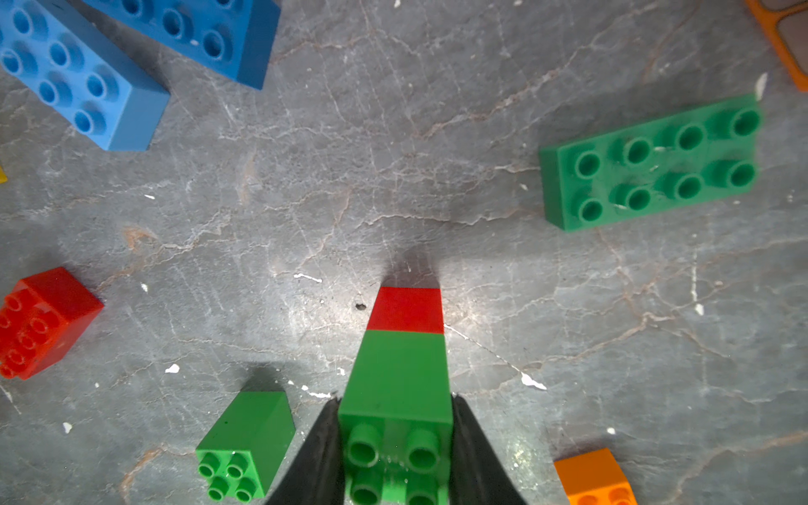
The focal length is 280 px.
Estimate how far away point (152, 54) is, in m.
0.13
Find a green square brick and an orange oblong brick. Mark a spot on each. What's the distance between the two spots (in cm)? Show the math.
Green square brick: pixel (242, 447), depth: about 14.4 cm
Orange oblong brick: pixel (590, 474), depth: about 15.8 cm
Offset in the image plane: about 18.9 cm
Depth offset = 15.8 - 14.4 = 1.4 cm
Straight-line distance = sqrt(offset in the image plane^2 + depth offset^2) = sqrt(18.9^2 + 1.4^2) = 19.0 cm
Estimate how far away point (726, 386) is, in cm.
14.7
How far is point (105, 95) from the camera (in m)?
0.11
